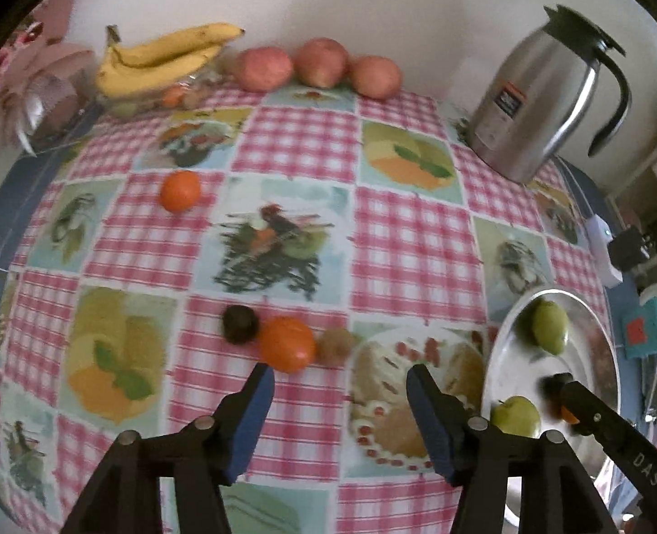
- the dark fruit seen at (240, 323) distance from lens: 0.167 m
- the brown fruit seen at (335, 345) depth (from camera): 0.164 m
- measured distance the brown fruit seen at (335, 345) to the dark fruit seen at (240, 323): 0.061 m
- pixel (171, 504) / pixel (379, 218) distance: 0.280 m
